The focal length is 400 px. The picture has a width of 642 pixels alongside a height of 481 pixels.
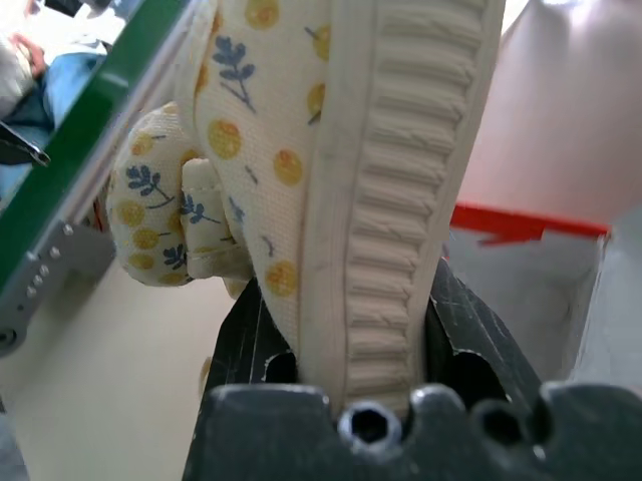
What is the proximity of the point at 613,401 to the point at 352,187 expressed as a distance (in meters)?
0.05

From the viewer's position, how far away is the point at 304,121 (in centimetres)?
6.3

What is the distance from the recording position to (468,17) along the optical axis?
66mm

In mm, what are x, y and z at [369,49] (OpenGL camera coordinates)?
(8, 32, -65)

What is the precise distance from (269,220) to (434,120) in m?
0.03

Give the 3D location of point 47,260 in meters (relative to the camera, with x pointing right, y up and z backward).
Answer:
(-0.248, -0.016, -0.359)

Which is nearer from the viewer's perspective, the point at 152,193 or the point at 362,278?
the point at 362,278

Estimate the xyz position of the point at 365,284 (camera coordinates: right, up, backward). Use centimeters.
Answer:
(0.7, -0.6, -6.0)

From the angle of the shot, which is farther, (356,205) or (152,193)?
(152,193)

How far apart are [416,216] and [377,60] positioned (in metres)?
0.03

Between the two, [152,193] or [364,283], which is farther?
[152,193]

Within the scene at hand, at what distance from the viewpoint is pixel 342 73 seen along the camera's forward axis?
0.213ft

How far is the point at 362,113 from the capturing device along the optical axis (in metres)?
0.07

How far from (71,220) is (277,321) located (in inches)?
15.25

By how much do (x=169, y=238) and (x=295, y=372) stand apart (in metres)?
0.04

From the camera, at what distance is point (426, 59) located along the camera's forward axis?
0.218ft

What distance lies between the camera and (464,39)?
2.63 inches

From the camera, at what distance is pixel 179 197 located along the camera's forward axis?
8.2 cm

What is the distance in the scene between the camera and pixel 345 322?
0.06 metres

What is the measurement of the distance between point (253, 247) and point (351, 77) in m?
0.03

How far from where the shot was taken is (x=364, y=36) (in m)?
0.07
